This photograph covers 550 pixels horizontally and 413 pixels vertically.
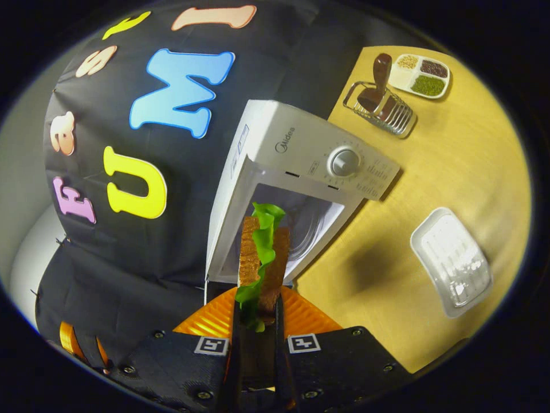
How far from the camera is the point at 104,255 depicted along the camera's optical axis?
593mm

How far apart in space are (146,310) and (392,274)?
1128 millimetres

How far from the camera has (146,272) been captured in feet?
2.23

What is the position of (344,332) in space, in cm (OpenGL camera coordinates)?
(3.5, -6.6, -6.1)

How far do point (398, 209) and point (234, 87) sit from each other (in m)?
0.52

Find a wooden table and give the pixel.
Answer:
(461,172)

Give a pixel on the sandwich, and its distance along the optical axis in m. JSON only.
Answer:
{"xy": [263, 258], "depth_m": 0.108}

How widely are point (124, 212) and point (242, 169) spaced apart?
0.71 meters

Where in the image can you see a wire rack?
[381, 106]

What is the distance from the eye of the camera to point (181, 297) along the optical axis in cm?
70.0

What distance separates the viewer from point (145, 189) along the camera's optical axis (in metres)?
0.54

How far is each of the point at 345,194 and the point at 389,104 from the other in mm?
208

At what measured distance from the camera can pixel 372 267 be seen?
11.56 inches

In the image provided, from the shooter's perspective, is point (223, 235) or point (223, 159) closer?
point (223, 235)

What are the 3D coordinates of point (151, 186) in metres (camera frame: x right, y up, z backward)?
(-0.433, 0.085, -0.535)

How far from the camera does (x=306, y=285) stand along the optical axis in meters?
0.47

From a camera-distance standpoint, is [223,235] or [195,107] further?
[195,107]

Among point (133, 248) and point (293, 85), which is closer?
point (293, 85)

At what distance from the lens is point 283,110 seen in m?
0.16

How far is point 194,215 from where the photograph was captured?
65.0 cm
